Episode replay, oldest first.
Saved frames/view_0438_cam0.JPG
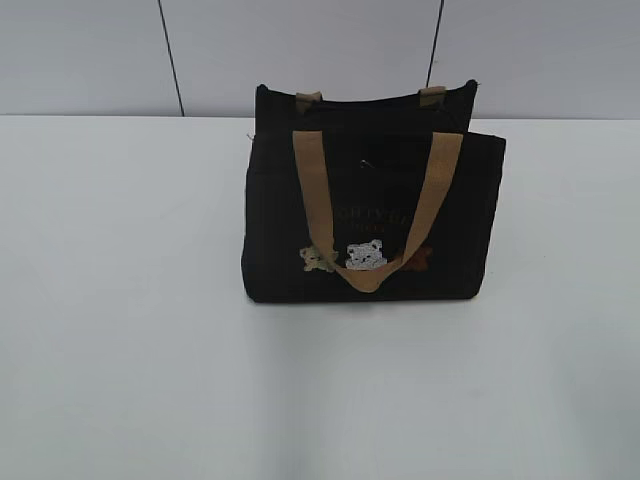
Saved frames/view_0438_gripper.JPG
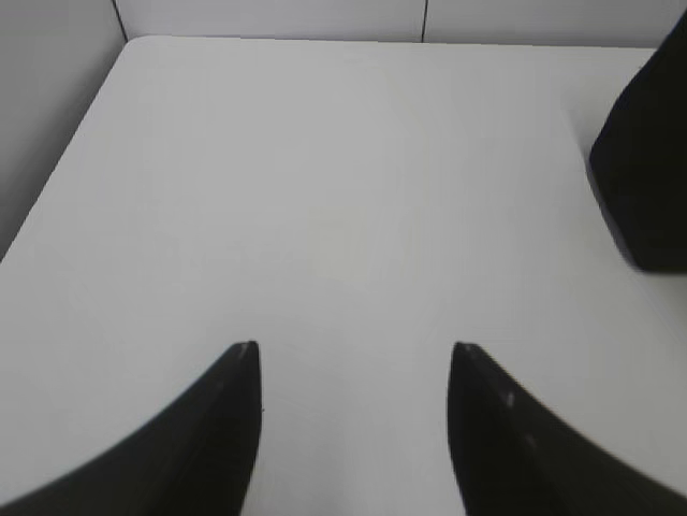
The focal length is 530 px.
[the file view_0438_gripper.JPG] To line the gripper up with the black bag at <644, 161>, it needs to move 22.7 cm right.
